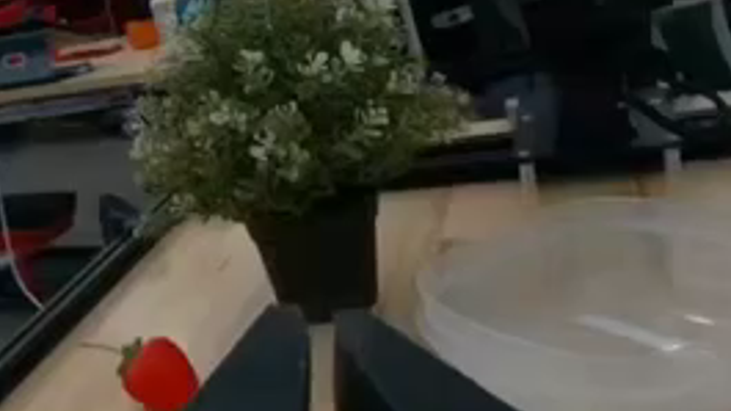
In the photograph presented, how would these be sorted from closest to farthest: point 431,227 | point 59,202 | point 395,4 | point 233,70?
point 233,70, point 395,4, point 431,227, point 59,202

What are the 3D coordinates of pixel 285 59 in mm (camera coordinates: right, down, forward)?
(-47, -83, 508)

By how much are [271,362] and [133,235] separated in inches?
27.24

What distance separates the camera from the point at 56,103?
91.54 inches

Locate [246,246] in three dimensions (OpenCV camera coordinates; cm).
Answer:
(-9.8, 3.3, 71.6)

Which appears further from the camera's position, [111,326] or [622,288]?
[111,326]

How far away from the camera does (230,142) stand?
19.88 inches

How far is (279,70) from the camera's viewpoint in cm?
50.8

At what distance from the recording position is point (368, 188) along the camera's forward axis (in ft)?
1.81

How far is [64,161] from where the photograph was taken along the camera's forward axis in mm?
4066

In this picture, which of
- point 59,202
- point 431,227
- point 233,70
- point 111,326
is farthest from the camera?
point 59,202

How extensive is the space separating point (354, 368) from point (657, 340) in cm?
42.5

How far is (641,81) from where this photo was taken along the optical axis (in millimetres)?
773

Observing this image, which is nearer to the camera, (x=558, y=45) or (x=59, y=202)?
(x=558, y=45)

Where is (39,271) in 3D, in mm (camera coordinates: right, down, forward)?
(-1068, 218, 2808)

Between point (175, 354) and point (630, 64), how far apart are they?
45.0 centimetres

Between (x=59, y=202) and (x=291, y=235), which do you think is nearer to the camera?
(x=291, y=235)

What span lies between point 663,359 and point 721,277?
10.1 centimetres

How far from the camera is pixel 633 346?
484mm

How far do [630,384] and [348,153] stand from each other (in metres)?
0.18

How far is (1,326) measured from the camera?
276.5 cm

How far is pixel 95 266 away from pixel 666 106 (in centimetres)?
48.7

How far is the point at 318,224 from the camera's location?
54.9cm
